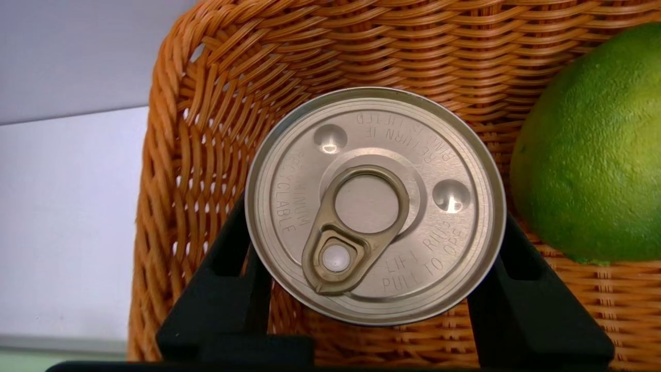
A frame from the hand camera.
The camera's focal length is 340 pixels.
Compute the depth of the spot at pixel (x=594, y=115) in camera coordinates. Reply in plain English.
The z-distance from the camera to the spot at pixel (x=594, y=115) is 10.5 cm.
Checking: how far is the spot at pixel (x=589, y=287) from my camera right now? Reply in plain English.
In this image, the depth of the spot at pixel (x=589, y=287) is roughly 15.3 cm.
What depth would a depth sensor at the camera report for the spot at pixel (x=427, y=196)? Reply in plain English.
The spot at pixel (x=427, y=196) has a depth from the camera of 8.5 cm.
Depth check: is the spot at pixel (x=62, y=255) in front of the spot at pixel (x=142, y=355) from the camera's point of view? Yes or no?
no
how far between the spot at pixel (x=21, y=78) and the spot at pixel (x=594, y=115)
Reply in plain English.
Going straight from the spot at pixel (x=21, y=78) to the spot at pixel (x=594, y=115) covers 29.8 cm.
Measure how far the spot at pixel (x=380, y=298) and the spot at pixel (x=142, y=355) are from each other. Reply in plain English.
The segment joining the spot at pixel (x=380, y=298) and the spot at pixel (x=142, y=355) has a length of 8.9 cm.
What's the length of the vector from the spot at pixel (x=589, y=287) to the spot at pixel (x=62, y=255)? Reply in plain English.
The distance of the spot at pixel (x=589, y=287) from the spot at pixel (x=62, y=255) is about 32.5 cm.
